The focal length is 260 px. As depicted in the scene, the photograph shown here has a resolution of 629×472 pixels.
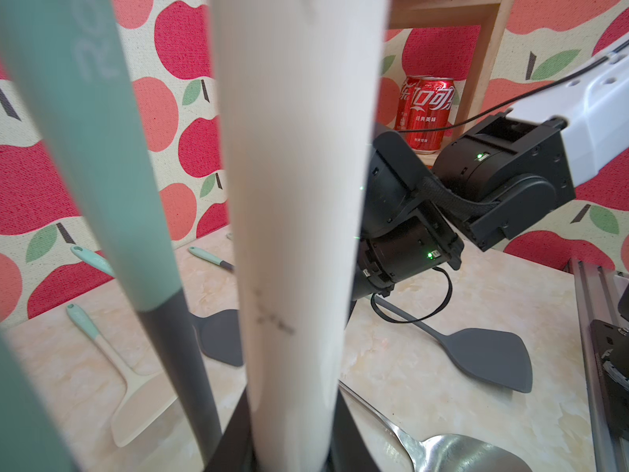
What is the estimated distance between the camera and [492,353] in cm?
39.5

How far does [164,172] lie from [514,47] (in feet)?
2.452

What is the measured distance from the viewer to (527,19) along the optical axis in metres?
0.524

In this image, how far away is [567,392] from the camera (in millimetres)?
374

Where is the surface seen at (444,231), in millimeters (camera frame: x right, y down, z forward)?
(88, -3, 189)

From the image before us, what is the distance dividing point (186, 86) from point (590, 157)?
0.624m

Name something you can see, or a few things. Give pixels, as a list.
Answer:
- pole [295,203]

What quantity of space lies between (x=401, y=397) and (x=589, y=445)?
0.647ft

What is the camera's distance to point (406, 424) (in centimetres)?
32.4

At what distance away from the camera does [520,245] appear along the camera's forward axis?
68.4cm

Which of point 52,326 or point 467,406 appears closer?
point 467,406

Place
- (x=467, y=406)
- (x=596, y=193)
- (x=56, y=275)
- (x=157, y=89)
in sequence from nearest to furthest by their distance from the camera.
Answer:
(x=467, y=406) < (x=56, y=275) < (x=157, y=89) < (x=596, y=193)

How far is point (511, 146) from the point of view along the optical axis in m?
0.188

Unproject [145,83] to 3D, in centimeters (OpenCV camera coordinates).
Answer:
(-32.4, -27.4, 47.0)

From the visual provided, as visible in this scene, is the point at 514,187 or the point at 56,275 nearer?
the point at 514,187

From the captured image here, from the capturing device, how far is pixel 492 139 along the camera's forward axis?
0.206 metres

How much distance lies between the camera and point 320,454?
6.3 cm

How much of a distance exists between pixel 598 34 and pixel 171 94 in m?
0.780
